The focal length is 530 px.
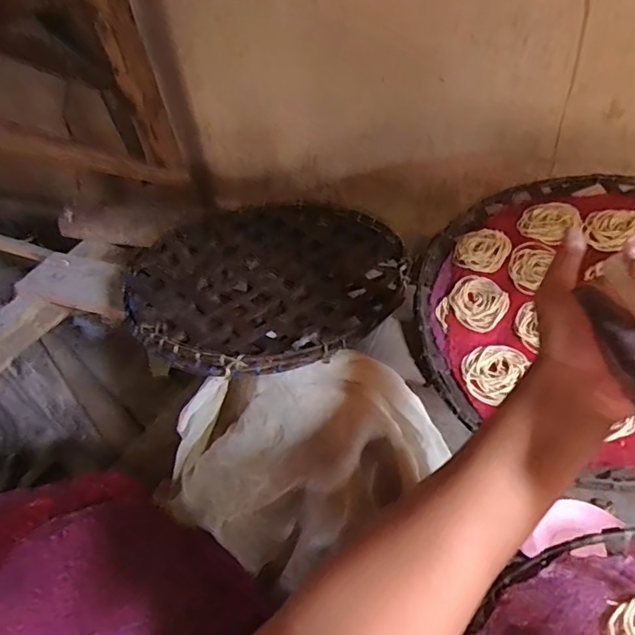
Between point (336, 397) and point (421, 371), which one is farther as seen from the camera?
point (421, 371)

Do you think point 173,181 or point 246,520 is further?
point 173,181

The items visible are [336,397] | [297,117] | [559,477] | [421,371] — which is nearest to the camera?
[559,477]

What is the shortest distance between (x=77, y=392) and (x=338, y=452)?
86.2 centimetres

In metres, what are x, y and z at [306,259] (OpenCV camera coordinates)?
(-0.014, -0.074, 0.670)

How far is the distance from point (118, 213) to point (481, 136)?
60.7 centimetres

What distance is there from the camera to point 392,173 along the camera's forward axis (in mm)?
976

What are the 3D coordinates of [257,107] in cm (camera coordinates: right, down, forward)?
(-12.3, -42.8, 107.0)

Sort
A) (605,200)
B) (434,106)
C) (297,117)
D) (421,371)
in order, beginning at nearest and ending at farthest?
(421,371) → (605,200) → (434,106) → (297,117)

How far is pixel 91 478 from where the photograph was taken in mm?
633

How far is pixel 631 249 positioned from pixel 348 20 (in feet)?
2.387

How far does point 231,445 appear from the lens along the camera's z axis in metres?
0.555

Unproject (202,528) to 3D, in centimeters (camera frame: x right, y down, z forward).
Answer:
(-13.9, 25.5, 63.5)

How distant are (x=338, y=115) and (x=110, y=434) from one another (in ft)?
2.687

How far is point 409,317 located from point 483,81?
432 millimetres

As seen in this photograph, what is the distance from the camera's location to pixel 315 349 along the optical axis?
0.522 meters

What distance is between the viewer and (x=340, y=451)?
0.495 m

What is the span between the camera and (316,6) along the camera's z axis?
0.857m

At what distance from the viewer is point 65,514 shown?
1.941ft

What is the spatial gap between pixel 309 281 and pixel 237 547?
0.302 metres

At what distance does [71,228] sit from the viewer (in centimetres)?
89.1

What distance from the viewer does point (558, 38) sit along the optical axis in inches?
29.10
